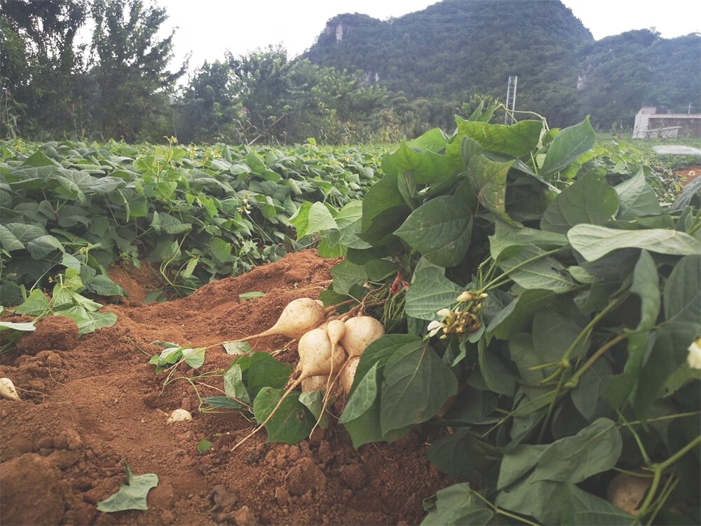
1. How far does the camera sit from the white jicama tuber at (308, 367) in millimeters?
~1060 mm
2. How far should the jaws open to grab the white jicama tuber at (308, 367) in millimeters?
~69 mm
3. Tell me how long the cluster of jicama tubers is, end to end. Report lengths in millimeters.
~303 mm
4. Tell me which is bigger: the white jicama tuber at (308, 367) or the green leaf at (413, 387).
The white jicama tuber
